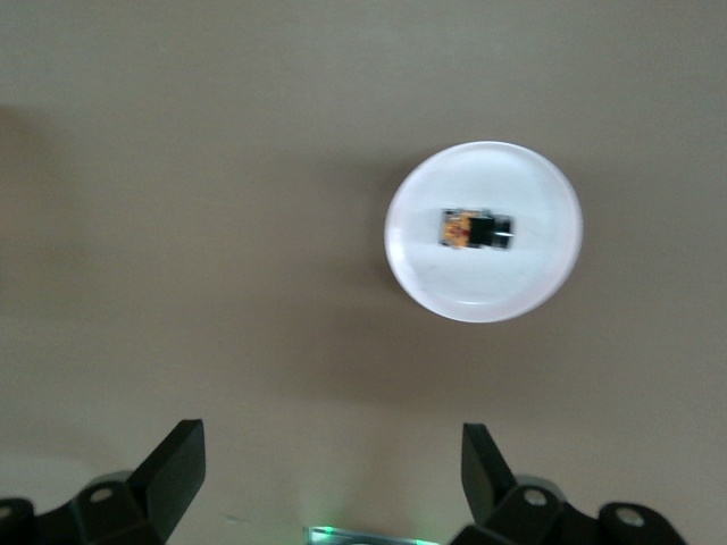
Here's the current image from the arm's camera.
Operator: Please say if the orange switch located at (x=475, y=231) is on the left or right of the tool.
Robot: Right.
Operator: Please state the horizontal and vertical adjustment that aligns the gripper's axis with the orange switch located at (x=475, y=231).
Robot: 0.117 m to the right, then 0.071 m up.
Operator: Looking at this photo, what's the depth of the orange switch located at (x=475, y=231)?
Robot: 0.419 m.
